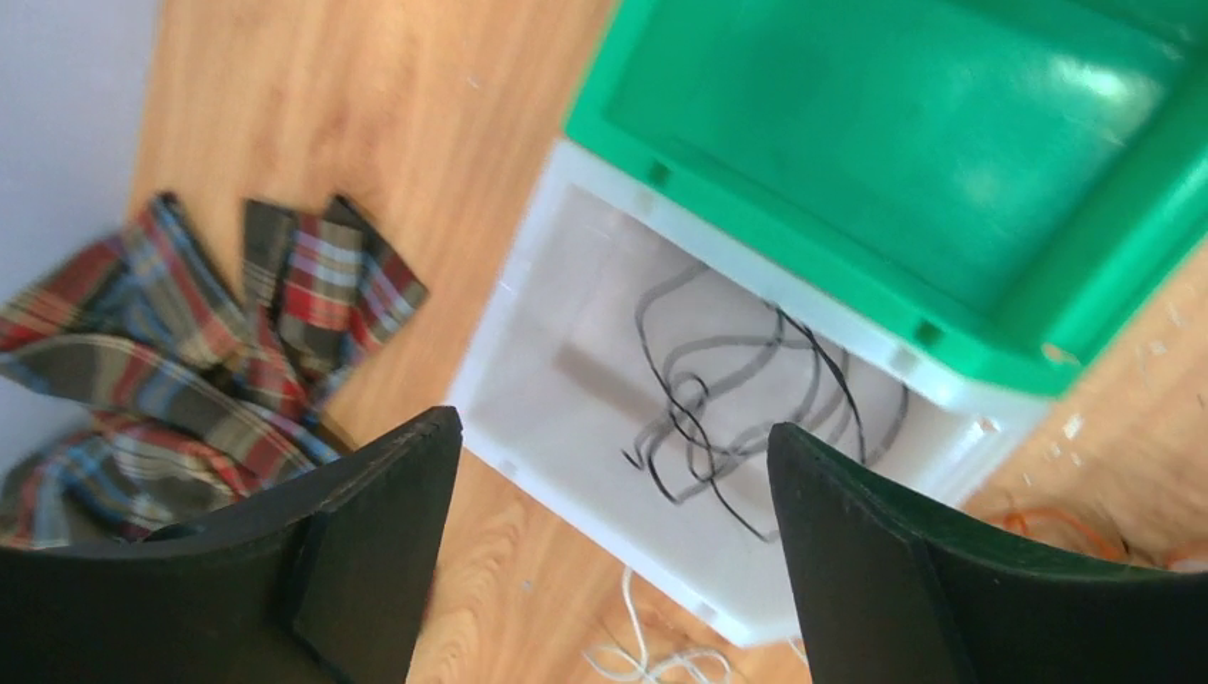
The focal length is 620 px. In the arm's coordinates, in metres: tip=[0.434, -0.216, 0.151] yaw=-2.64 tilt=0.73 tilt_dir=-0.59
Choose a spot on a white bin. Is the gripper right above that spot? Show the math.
White bin: at (556, 392)
Spot straight below the gripper: (731, 328)
Error right in the picture ~ -0.069 m
Error up in the picture ~ -0.030 m
Picture right, in the arm's axes = (cos(yaw), sin(yaw)) = (cos(-2.64), sin(-2.64)) = (-0.877, -0.481)
Picture up, in the arm's axes = (-sin(yaw), cos(yaw)) = (0.481, -0.877)
Move = error right * picture right + error up * picture up = -0.069 * (-0.877, -0.481) + (-0.030) * (0.481, -0.877) = (0.046, 0.059) m
Target = tip + move = (0.434, -0.216) + (0.046, 0.059) = (0.480, -0.157) m
Length of the move = sqrt(0.046**2 + 0.059**2) = 0.075 m
Lined up (within 0.02 m)? 0.075 >= 0.02, so no
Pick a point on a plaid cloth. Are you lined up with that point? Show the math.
Plaid cloth: at (202, 376)
Spot straight below the gripper: (731, 328)
Error right in the picture ~ -0.320 m
Error up in the picture ~ -0.056 m
Picture right, in the arm's axes = (cos(yaw), sin(yaw)) = (cos(-2.64), sin(-2.64)) = (-0.877, -0.481)
Picture up, in the arm's axes = (-sin(yaw), cos(yaw)) = (0.481, -0.877)
Move = error right * picture right + error up * picture up = -0.320 * (-0.877, -0.481) + (-0.056) * (0.481, -0.877) = (0.254, 0.203) m
Target = tip + move = (0.434, -0.216) + (0.254, 0.203) = (0.688, -0.013) m
Length of the move = sqrt(0.254**2 + 0.203**2) = 0.325 m
Lined up (within 0.02 m)? 0.325 >= 0.02, so no
